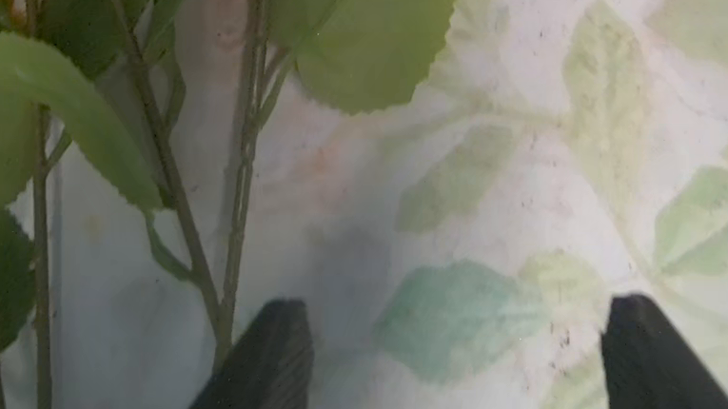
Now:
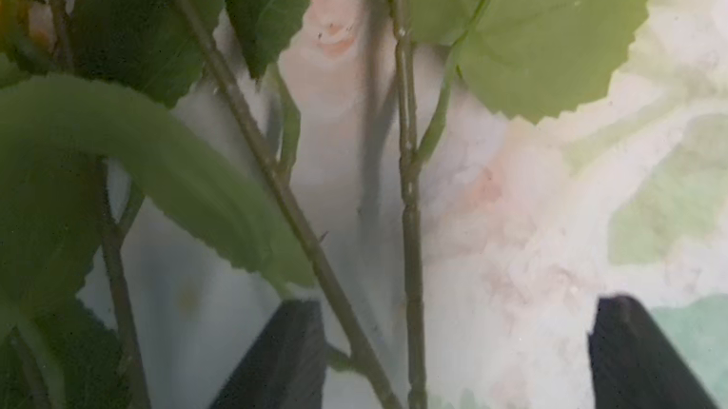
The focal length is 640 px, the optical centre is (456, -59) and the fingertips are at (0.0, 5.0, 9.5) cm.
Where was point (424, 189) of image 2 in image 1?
[266, 156]
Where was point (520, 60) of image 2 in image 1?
[346, 66]
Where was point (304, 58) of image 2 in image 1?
[205, 50]
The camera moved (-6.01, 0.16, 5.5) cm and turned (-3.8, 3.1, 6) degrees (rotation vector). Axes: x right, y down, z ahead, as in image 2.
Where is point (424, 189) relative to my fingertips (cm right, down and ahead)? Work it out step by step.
Same point in image 1: (266, 156)
Lens distortion: small
Without the rotation = (266, 156) rotated by (3.8, -3.1, -6) degrees = (254, 133)
Shift in x = 254 - 424 = -170 px
Pixels from centre = 254 - 456 = -202 px
Depth = (focal length * move right - pixels from centre * move ahead) / shift = (640 * (-6.01) - (-202) * 5.5) / (-170) = (-3846.4 - (-1111)) / (-170) = -2735.4 / (-170) = 16.1 cm
Right of the camera ~ -0.8 cm
Down from the camera ~ 5.8 cm
From the fingertips = (right, down, depth) - fingertips = (-0.8, 5.8, 16.1) - (0.0, 5.0, 9.5) = (-0.8, 0.8, 6.6) cm
Between the fingers? no
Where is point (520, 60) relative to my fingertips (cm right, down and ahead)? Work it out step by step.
Same point in image 1: (346, 66)
Lens distortion: small
Without the rotation = (346, 66) rotated by (3.8, -3.1, -6) degrees = (323, 36)
Shift in x = 323 - 520 = -197 px
Pixels from centre = 323 - 456 = -133 px
Depth = (focal length * move right - pixels from centre * move ahead) / shift = (640 * (-6.01) - (-133) * 5.5) / (-197) = (-3846.4 - (-731.5)) / (-197) = -3114.9 / (-197) = 15.8 cm
Right of the camera ~ 1.6 cm
Down from the camera ~ 2.7 cm
From the fingertips = (right, down, depth) - fingertips = (1.6, 2.7, 15.8) - (0.0, 5.0, 9.5) = (1.6, -2.3, 6.3) cm
Between the fingers? no
